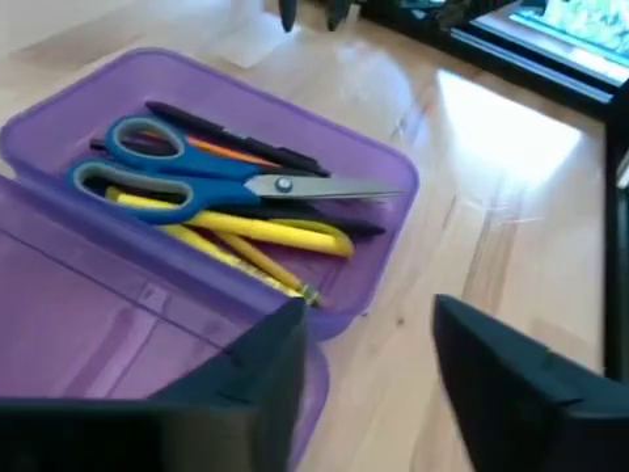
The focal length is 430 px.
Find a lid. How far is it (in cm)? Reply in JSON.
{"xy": [42, 315], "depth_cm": 21.0}
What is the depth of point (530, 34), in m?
0.500
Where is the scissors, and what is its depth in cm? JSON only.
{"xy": [214, 181], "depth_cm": 24.8}
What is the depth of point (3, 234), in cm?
23.2
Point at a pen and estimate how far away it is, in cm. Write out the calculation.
Pixel: (283, 156)
Endpoints: (147, 106), (329, 174)
Size in pixels = √((329 − 147)² + (174 − 106)²) = 194 px
Physical size ≈ 14.6 cm
Depth = focal length × physical size ÷ size in pixels = 430 × 14.6 ÷ 194 = 32.4 cm
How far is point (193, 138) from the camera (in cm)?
29.5
